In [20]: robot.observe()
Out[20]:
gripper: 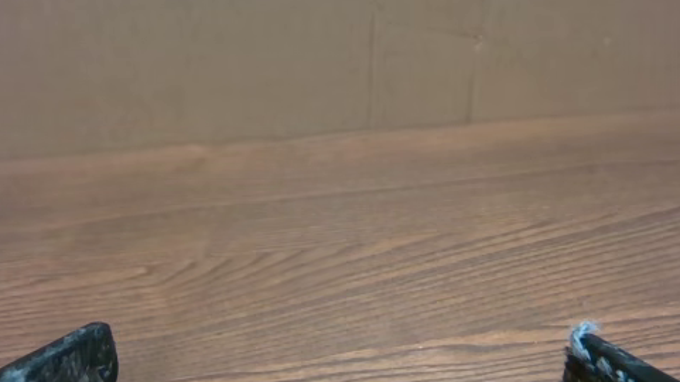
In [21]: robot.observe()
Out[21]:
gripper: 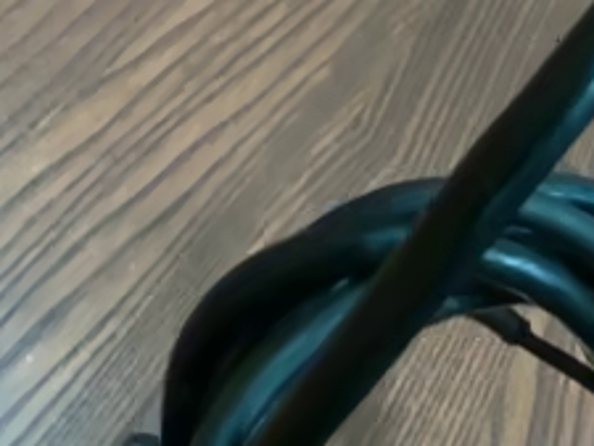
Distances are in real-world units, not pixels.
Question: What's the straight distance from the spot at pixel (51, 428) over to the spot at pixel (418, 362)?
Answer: 0.118 m

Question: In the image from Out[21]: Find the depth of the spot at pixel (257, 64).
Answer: 0.303 m

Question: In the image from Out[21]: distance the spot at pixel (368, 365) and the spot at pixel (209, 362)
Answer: 0.022 m

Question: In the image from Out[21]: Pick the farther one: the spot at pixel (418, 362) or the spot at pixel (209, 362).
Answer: The spot at pixel (418, 362)

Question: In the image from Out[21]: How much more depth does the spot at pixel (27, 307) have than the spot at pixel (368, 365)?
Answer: 0.149 m

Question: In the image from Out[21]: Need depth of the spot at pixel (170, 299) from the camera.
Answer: 0.244 m

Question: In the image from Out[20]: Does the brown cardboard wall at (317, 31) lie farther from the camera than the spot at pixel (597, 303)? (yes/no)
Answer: Yes

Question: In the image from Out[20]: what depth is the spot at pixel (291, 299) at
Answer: 0.352 m

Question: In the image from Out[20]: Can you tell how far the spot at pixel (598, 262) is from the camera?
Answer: 0.383 m

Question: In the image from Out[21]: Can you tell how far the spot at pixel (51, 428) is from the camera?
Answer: 0.211 m

